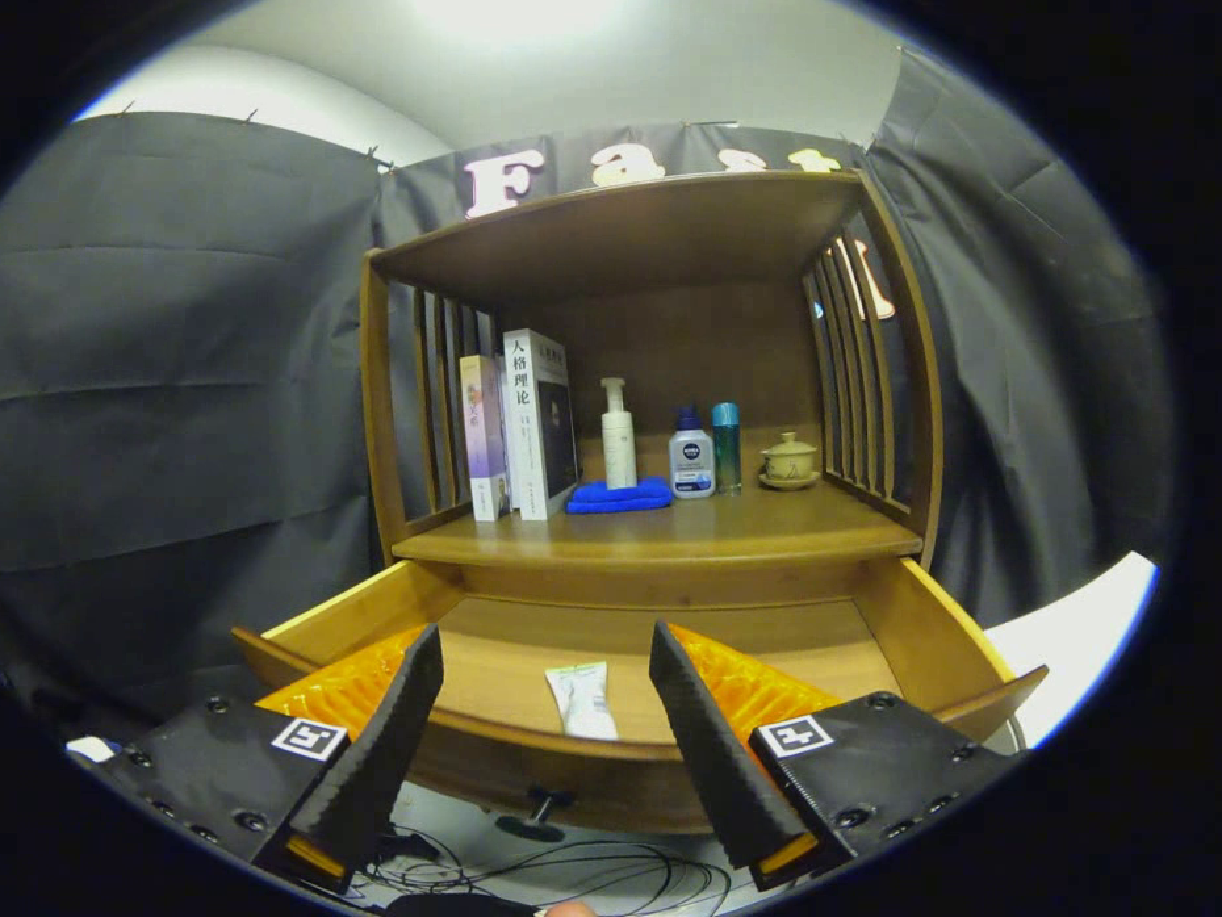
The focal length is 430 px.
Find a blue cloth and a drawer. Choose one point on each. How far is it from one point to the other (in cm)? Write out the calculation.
Blue cloth: at (651, 494), depth ≈ 52.1 cm
Drawer: at (854, 626), depth ≈ 32.0 cm
Difference in the image plane ≈ 22.8 cm
Depth difference = 52.1 - 32.0 = 20.1 cm
Straight-line distance = sqrt(difference in the image plane^2 + depth difference^2) = sqrt(22.8^2 + 20.1^2) = 30.4 cm
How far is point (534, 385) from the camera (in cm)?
50.7
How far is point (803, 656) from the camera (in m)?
0.30
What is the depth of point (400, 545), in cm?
44.0
